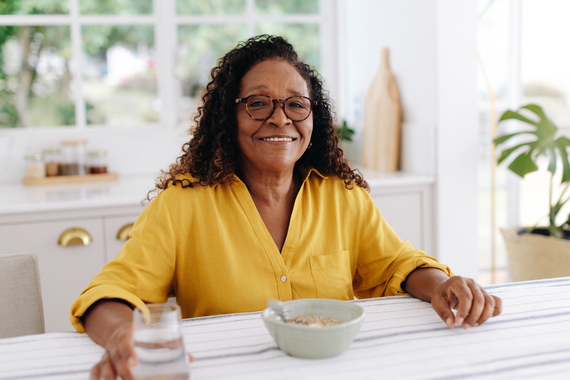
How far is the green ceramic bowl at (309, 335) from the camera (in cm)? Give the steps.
Edges: (261, 315), (365, 315)
Real size parallel to the image plane ≈ 16.2 cm
Size in pixels = 365 − 261 = 104 px
Focal length ≈ 540 px
Depth = focal length × real size / size in pixels = 540 × 16.2 / 104 = 84.1 cm
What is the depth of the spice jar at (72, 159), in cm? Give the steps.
Edges: (73, 140), (73, 174)
Real size parallel to the image plane ≈ 17.2 cm
Size in pixels = 174 − 140 = 34 px
Depth = focal length × real size / size in pixels = 540 × 17.2 / 34 = 273.2 cm
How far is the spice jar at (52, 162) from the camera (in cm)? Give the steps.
Edges: (51, 148), (52, 176)
Real size parallel to the image plane ≈ 13.7 cm
Size in pixels = √((52 − 51)² + (176 − 148)²) = 28 px
Depth = focal length × real size / size in pixels = 540 × 13.7 / 28 = 264.2 cm
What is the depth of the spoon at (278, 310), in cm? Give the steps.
Edges: (267, 301), (287, 320)
Real size parallel to the image plane ≈ 4.7 cm
Size in pixels = √((287 − 267)² + (320 − 301)²) = 28 px
Depth = focal length × real size / size in pixels = 540 × 4.7 / 28 = 90.6 cm
